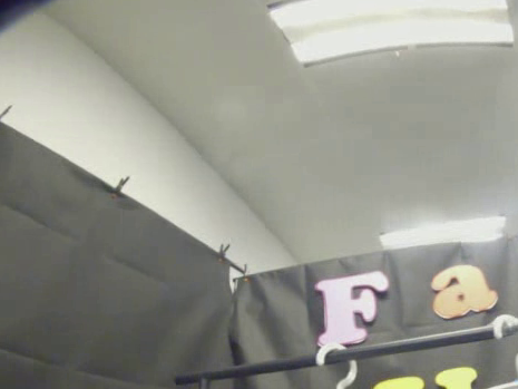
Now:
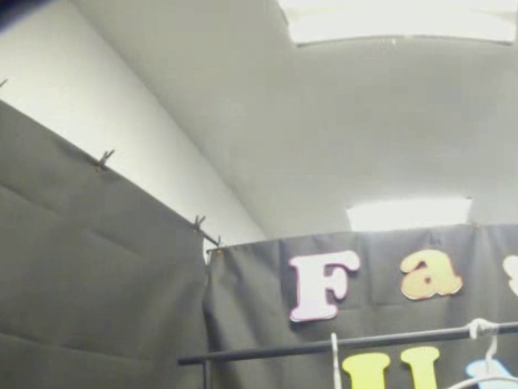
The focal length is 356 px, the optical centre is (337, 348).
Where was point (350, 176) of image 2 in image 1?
[380, 201]
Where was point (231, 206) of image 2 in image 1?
[259, 235]
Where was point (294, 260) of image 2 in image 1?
[320, 284]
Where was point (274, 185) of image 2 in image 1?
[305, 215]
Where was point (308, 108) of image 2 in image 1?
[327, 133]
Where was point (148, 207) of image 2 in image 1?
[168, 235]
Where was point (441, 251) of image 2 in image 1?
[474, 266]
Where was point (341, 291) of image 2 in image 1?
[370, 313]
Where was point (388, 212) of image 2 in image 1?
[420, 234]
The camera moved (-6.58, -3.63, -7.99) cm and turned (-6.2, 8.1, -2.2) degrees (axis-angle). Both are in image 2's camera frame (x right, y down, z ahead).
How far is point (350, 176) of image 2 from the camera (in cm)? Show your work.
Match in image 1: (380, 201)
Lens distortion: too large to triangulate
Depth ≈ 257.4 cm
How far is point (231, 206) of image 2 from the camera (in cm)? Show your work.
Match in image 1: (259, 235)
Lens distortion: too large to triangulate
Depth ≈ 247.3 cm
